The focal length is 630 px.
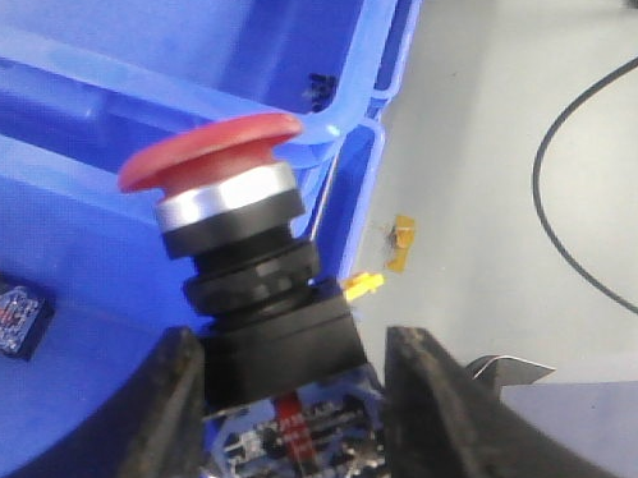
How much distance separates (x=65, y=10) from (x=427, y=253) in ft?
3.15

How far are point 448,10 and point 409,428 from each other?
162.7 cm

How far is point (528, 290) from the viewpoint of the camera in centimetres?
127.1

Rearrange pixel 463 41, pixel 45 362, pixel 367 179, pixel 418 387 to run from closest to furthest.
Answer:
pixel 418 387
pixel 45 362
pixel 367 179
pixel 463 41

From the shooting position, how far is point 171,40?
0.47m

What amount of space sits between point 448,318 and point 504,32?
0.76 metres

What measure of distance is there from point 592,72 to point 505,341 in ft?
2.35

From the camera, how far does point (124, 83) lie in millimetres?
257

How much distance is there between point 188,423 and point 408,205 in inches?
50.04

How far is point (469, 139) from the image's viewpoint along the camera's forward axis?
142.0 cm

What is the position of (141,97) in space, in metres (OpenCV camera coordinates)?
(-0.073, -0.058, 0.255)

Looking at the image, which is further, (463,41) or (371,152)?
(463,41)

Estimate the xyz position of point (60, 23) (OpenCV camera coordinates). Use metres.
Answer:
(-0.188, -0.157, 0.449)

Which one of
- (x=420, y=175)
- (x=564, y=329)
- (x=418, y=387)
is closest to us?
(x=418, y=387)

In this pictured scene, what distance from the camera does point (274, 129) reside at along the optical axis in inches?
4.41

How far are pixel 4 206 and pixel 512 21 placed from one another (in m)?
1.54

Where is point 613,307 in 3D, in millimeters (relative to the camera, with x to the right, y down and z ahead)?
(573, 133, 1262)

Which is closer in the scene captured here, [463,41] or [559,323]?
[559,323]

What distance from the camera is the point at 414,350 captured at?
0.11 metres

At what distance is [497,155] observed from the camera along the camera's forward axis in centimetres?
140.5

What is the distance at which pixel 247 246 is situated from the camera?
0.11 metres

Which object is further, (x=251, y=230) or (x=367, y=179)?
(x=367, y=179)

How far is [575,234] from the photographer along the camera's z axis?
1.34 m
